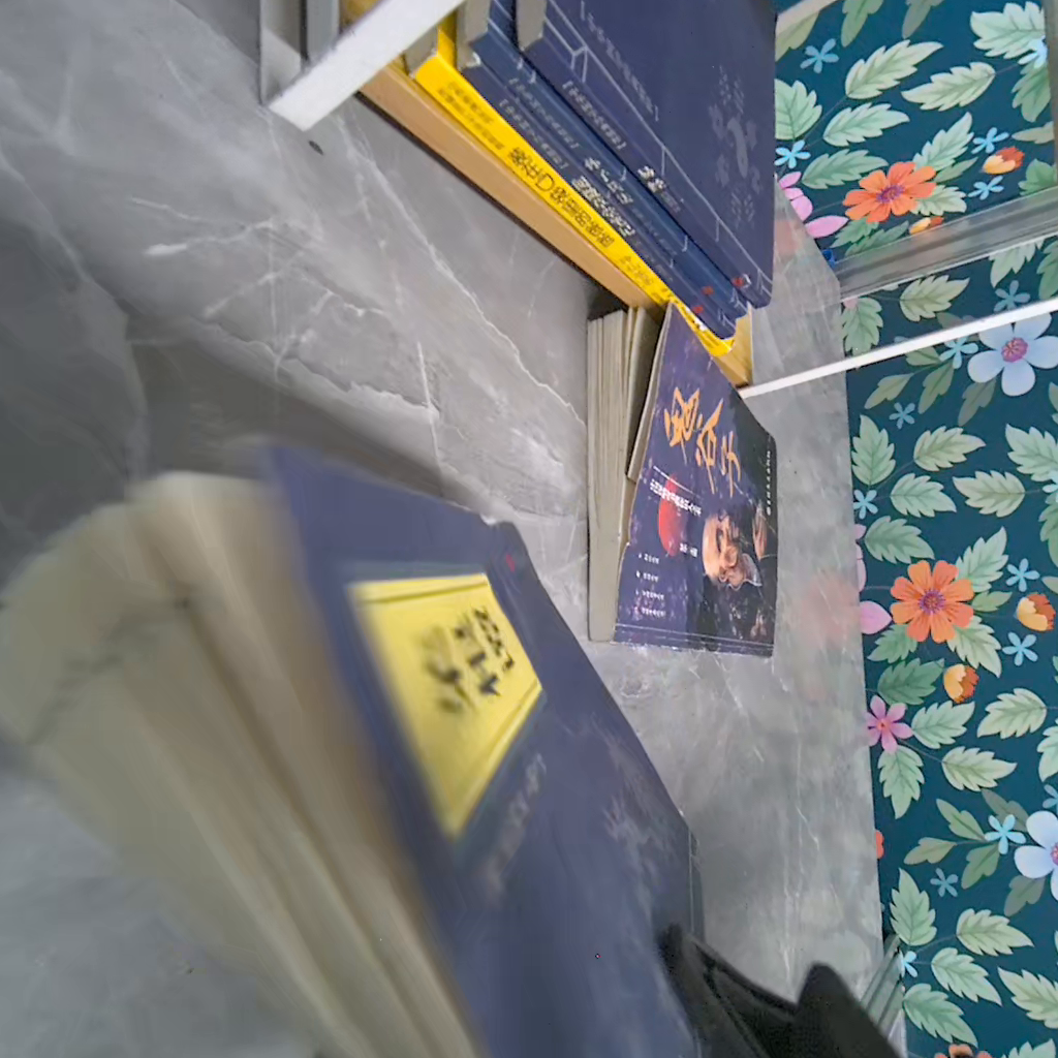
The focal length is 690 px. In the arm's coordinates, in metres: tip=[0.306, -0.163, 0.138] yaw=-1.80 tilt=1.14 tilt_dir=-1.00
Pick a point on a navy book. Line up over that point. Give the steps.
Navy book: at (656, 59)
Going straight down, the gripper lands at: (147, 926)
Error right in the image ~ 0.077 m
Error up in the image ~ 0.252 m
Image right, in the arm's axes = (cos(yaw), sin(yaw)) = (cos(-1.80), sin(-1.80)) = (-0.227, -0.974)
Image up, in the arm's axes = (-sin(yaw), cos(yaw)) = (0.974, -0.227)
Move = error right * image right + error up * image up = 0.077 * (-0.227, -0.974) + 0.252 * (0.974, -0.227) = (0.228, -0.132) m
Target = tip + move = (0.306, -0.163) + (0.228, -0.132) = (0.534, -0.295) m
Distance to move = sqrt(0.228**2 + (-0.132)**2) = 0.263 m
Lined up before moving (within 0.02 m)? 0.263 >= 0.02, so no
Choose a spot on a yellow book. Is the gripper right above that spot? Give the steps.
Yellow book: at (436, 76)
Going straight down, the gripper lands at: (147, 926)
Error right in the image ~ 0.018 m
Error up in the image ~ 0.213 m
Image right, in the arm's axes = (cos(yaw), sin(yaw)) = (cos(-1.80), sin(-1.80)) = (-0.227, -0.974)
Image up, in the arm's axes = (-sin(yaw), cos(yaw)) = (0.974, -0.227)
Move = error right * image right + error up * image up = 0.018 * (-0.227, -0.974) + 0.213 * (0.974, -0.227) = (0.203, -0.066) m
Target = tip + move = (0.306, -0.163) + (0.203, -0.066) = (0.509, -0.229) m
Distance to move = sqrt(0.203**2 + (-0.066)**2) = 0.213 m
Lined up (within 0.02 m)? 0.213 >= 0.02, so no
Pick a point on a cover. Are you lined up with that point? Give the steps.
Cover: at (697, 576)
Going straight down, the gripper lands at: (147, 926)
Error right in the image ~ 0.252 m
Error up in the image ~ 0.139 m
Image right, in the arm's axes = (cos(yaw), sin(yaw)) = (cos(-1.80), sin(-1.80)) = (-0.227, -0.974)
Image up, in the arm's axes = (-sin(yaw), cos(yaw)) = (0.974, -0.227)
Move = error right * image right + error up * image up = 0.252 * (-0.227, -0.974) + 0.139 * (0.974, -0.227) = (0.078, -0.277) m
Target = tip + move = (0.306, -0.163) + (0.078, -0.277) = (0.384, -0.440) m
Distance to move = sqrt(0.078**2 + (-0.277)**2) = 0.288 m
Lined up (within 0.02 m)? 0.288 >= 0.02, so no
